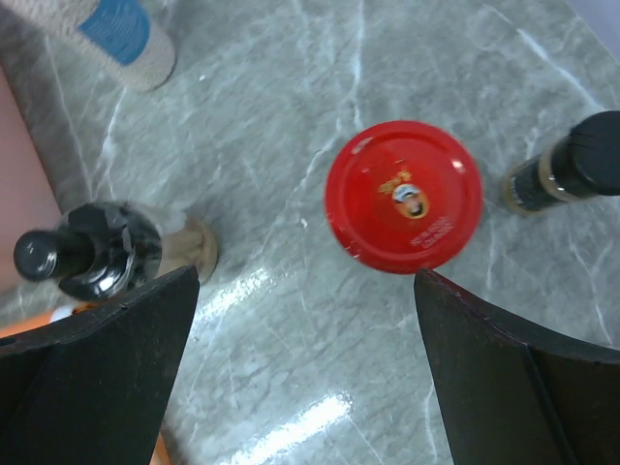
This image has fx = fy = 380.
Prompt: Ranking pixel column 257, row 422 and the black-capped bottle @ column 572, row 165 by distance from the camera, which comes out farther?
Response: pixel column 257, row 422

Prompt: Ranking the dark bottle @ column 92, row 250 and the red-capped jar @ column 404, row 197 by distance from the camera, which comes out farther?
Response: dark bottle

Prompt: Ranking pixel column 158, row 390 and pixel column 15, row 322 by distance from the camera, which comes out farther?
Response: pixel column 15, row 322

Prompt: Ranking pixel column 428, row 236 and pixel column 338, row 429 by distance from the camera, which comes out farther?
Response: pixel column 338, row 429

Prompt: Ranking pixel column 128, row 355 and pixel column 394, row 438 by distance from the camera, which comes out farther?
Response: pixel column 394, row 438

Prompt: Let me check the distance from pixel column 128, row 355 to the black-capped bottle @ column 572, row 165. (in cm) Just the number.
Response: 20.2

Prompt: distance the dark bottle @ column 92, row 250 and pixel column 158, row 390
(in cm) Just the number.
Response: 10.8

